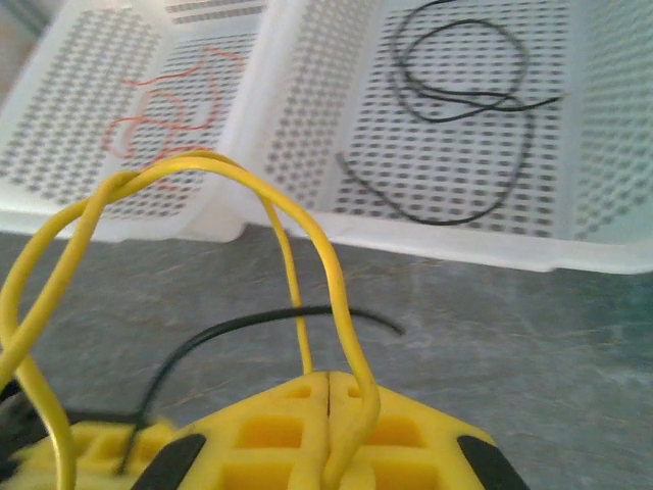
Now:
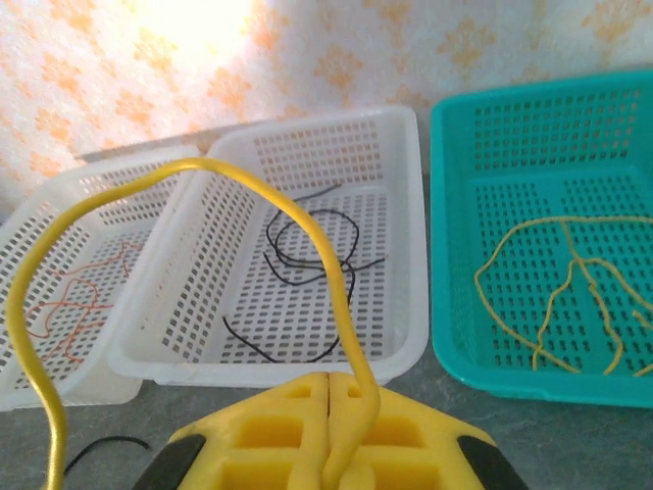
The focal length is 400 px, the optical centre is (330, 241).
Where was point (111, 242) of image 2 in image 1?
[186, 48]
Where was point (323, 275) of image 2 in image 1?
[471, 113]
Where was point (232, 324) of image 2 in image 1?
[348, 164]
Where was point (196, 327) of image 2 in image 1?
[307, 165]
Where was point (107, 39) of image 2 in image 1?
out of view
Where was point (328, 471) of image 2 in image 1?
on the gripper
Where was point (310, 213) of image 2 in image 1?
[451, 25]
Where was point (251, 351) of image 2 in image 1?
[376, 200]
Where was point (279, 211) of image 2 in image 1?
[405, 20]
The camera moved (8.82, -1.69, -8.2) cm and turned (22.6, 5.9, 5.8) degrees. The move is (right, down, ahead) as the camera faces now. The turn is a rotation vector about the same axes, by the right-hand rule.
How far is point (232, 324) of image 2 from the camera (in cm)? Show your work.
Match in image 1: (348, 164)
Lens distortion: small
With the camera's turn undone = (348, 164) rotated by (-22.6, -5.9, -5.8) degrees = (306, 324)
Disparity in x = 306 - 232 = 74 px
Pixels from centre = 306 - 330 = -24 px
Depth = (focal length * move right - pixels from centre * move ahead) / disparity = (400 * 8.82 - (-24) * (-8.2)) / 74 = (3528 - 196.8) / 74 = 3331.2 / 74 = 45.0 cm
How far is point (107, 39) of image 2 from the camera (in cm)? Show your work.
Match in image 1: out of view, so can't triangulate
Estimated depth: about 47.3 cm
